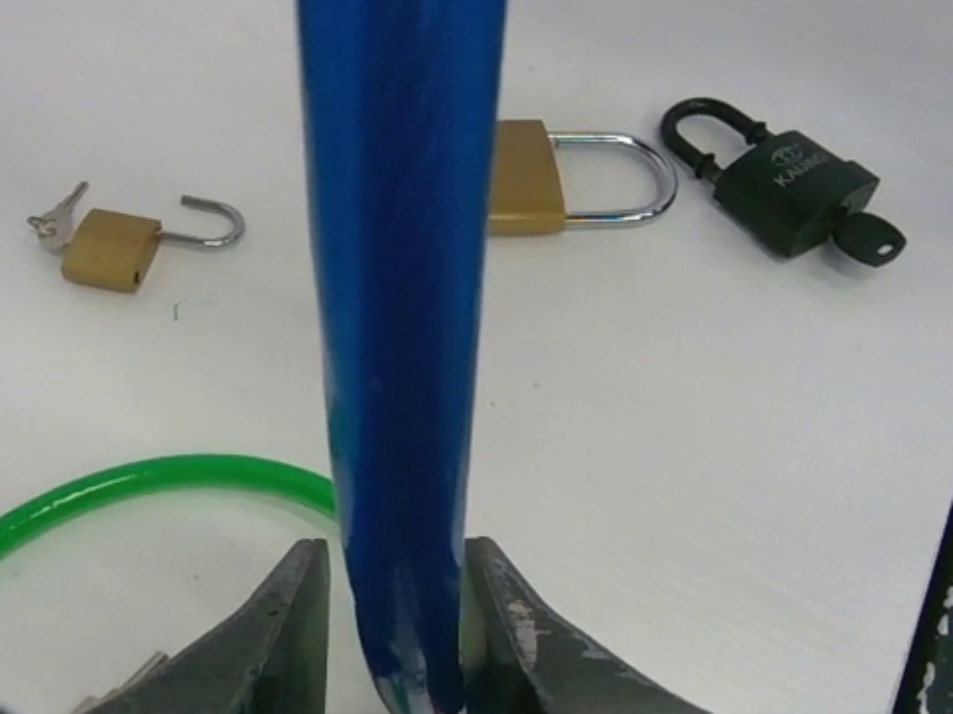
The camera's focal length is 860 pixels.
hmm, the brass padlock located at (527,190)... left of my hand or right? Right.
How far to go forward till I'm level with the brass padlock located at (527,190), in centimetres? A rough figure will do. 25cm.
